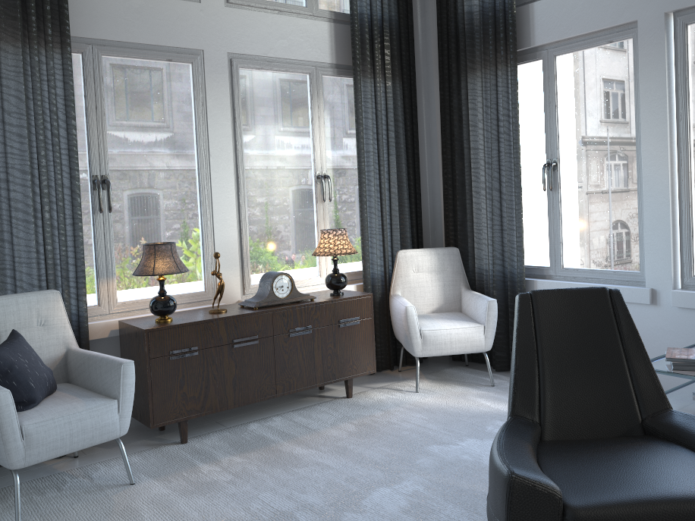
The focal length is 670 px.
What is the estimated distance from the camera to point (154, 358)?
3.26 metres

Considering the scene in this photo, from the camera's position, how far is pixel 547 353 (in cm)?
234

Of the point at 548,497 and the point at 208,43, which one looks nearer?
the point at 548,497

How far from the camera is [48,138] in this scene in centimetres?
329

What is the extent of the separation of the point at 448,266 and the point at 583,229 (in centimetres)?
92

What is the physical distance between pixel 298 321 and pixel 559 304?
1.70 metres

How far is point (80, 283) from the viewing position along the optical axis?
337cm

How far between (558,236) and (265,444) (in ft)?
7.19

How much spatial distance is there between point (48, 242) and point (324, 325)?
151 cm

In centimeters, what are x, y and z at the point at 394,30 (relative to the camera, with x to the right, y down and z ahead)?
(33, -158, 454)

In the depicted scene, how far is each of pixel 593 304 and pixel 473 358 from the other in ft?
7.80

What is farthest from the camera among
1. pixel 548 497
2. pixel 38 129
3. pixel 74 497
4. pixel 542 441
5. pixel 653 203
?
pixel 653 203

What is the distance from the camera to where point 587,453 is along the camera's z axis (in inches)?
82.6

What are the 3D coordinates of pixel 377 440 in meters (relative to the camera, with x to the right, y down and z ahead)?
(0.15, 0.87, 3.31)

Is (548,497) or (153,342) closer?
(548,497)

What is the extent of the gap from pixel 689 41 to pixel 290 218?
2.47 metres

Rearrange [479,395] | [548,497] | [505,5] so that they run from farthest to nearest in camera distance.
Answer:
1. [505,5]
2. [479,395]
3. [548,497]

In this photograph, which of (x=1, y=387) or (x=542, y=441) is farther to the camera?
(x=1, y=387)

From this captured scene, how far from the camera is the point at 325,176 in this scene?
4373mm

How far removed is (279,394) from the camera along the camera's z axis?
3688 mm

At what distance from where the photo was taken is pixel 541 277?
14.3ft

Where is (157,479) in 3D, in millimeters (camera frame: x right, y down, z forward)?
(-825, 950, 2975)

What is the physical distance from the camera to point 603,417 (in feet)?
7.52
